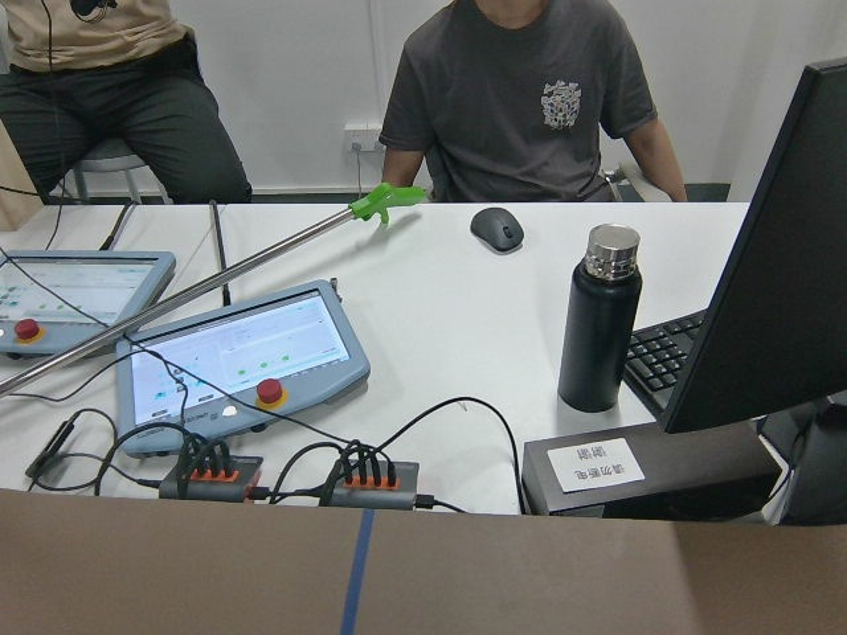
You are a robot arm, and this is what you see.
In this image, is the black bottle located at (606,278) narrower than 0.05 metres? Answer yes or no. No
